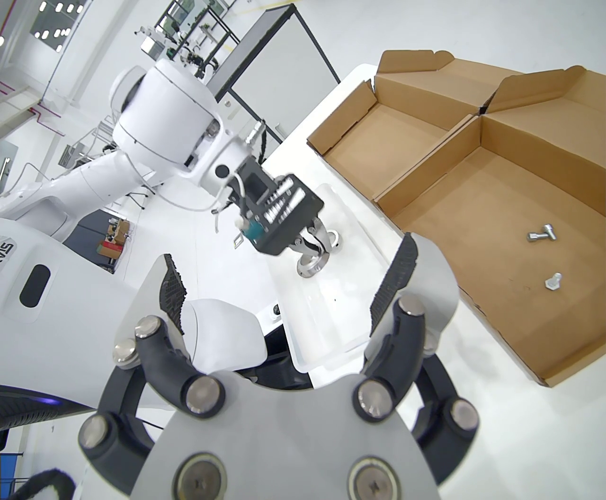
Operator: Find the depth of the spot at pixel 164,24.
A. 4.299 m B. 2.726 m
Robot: A.
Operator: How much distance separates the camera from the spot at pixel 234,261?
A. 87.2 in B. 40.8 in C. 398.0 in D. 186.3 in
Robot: A.
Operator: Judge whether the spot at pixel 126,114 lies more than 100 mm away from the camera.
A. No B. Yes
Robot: B.
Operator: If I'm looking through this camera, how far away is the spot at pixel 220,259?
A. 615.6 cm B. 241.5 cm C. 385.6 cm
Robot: B.
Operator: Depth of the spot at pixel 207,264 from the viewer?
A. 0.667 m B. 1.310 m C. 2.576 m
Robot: C.
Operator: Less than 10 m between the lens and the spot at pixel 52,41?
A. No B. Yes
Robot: B.
